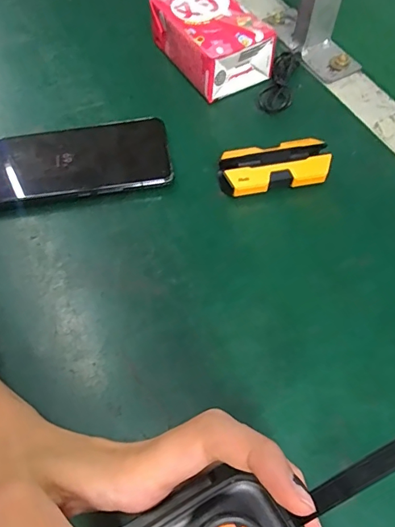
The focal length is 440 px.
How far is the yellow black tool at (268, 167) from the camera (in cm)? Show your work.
Edge pixels: (218, 176), (332, 158)
Actual span across the line of sight ≈ 8.7 cm
Span in pixels = √((332 - 218)² + (176 - 158)²) = 115 px
Distance from the camera = focal length × actual span / span in pixels = 440 × 8.7 / 115 = 33.3 cm
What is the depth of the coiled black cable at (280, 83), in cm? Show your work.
Edge pixels: (294, 52), (268, 114)
Actual span across the line of sight ≈ 5.8 cm
Span in pixels = √((294 - 268)² + (114 - 52)²) = 67 px
Distance from the camera = focal length × actual span / span in pixels = 440 × 5.8 / 67 = 38.1 cm
